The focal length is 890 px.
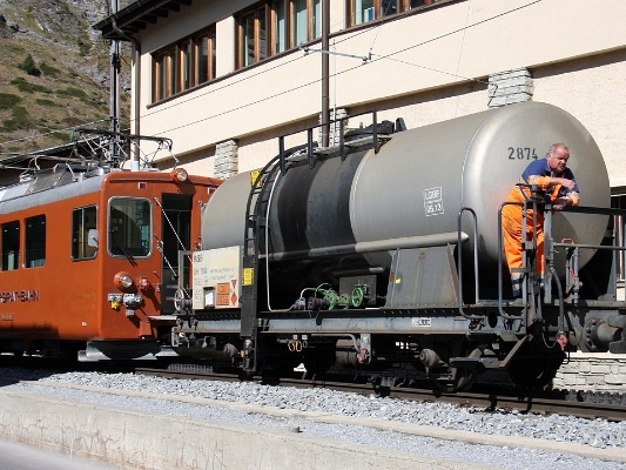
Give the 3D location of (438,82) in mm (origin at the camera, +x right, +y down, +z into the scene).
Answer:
(2372, -2872, 16923)

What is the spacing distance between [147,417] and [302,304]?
4094 millimetres

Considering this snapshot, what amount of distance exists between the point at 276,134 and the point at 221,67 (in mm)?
3151

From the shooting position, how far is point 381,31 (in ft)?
60.0

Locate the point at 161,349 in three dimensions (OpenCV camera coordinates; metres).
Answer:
(-2.47, 1.87, 14.55)

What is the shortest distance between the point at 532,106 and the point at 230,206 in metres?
5.01

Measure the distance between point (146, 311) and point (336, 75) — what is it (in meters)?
7.70

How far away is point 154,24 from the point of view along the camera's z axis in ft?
87.8

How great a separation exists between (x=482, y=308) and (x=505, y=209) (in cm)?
99

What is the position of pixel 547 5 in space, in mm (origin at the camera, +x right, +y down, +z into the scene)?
(3912, -3826, 14968)

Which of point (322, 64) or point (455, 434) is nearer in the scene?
point (455, 434)

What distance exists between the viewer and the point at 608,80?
557 inches

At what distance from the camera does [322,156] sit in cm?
1145

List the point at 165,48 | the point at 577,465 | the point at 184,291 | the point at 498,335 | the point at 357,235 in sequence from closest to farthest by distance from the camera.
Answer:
1. the point at 577,465
2. the point at 498,335
3. the point at 357,235
4. the point at 184,291
5. the point at 165,48

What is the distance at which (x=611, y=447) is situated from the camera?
21.7 feet

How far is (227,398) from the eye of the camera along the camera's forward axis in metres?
10.4

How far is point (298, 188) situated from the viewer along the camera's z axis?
11.3 metres

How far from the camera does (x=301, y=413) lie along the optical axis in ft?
27.1

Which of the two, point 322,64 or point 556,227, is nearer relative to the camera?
point 556,227

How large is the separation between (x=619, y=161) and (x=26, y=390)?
30.8ft

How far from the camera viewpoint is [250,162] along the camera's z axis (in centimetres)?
2222

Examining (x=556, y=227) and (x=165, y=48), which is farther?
(x=165, y=48)

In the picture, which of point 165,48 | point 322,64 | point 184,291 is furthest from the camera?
point 165,48
